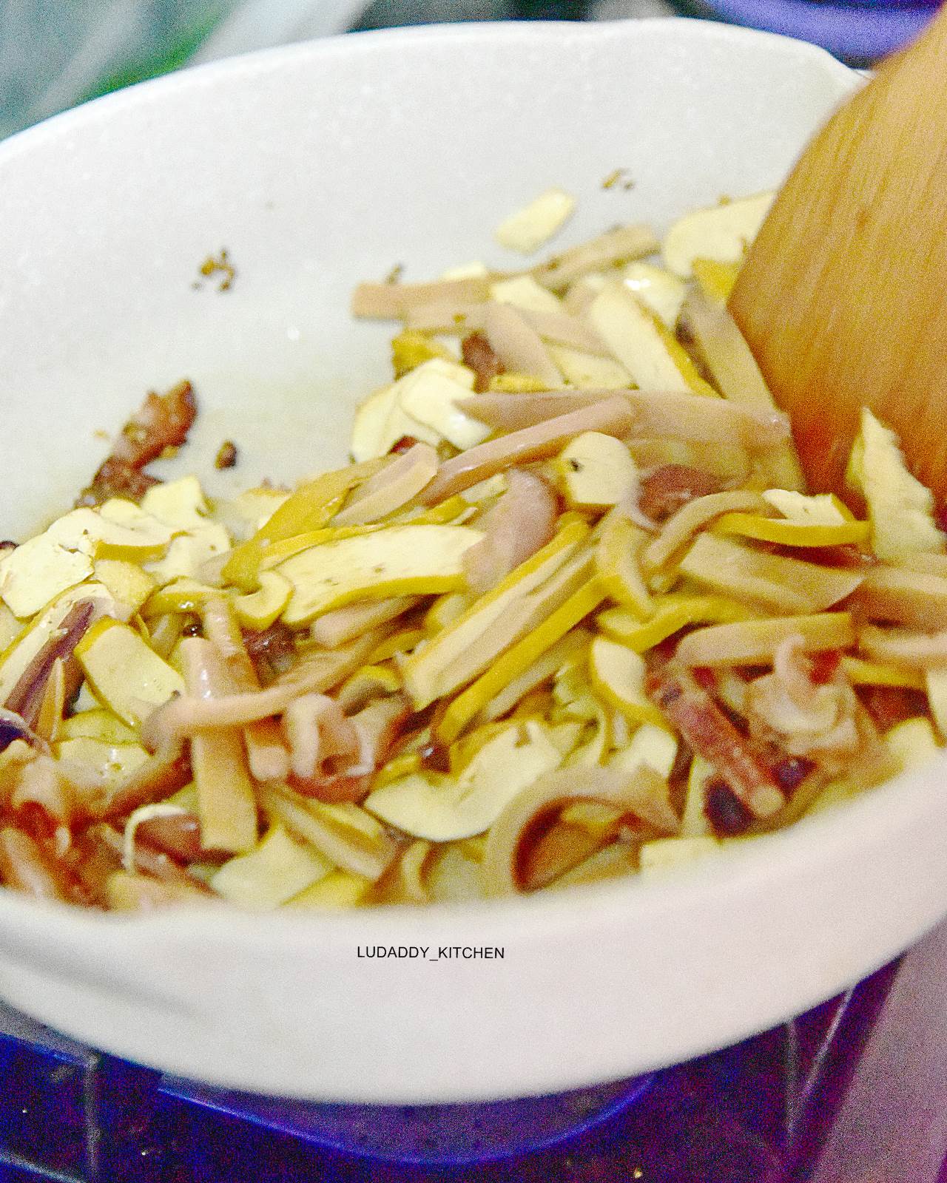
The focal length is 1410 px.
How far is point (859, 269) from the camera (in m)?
0.370
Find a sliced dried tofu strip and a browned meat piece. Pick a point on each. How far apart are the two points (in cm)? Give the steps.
Sliced dried tofu strip: at (766, 577), depth ~ 32.9 cm
Browned meat piece: at (715, 739), depth ~ 30.3 cm
Difference in the image plane ~ 3.9 cm
Depth difference = 32.9 - 30.3 = 2.6 cm
Distance = sqrt(difference in the image plane**2 + depth difference**2) = sqrt(3.9**2 + 2.6**2) = 4.7 cm
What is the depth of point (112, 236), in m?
0.430
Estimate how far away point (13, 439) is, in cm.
42.1
